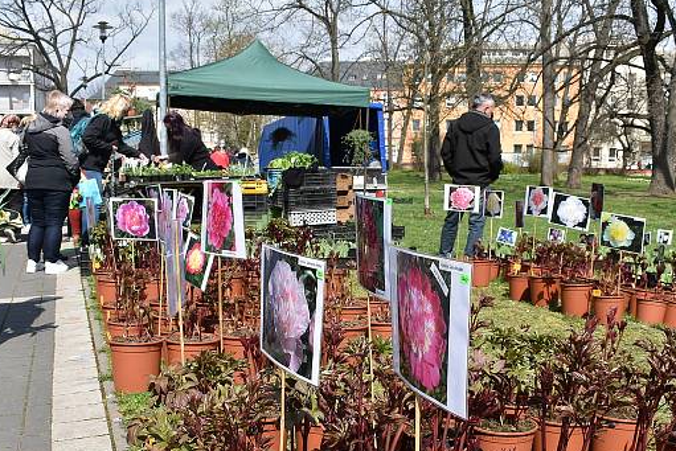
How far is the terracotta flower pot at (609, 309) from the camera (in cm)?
732.4
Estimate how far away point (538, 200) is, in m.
8.996
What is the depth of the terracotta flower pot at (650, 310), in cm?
730.9
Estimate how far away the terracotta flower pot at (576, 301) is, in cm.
760.5
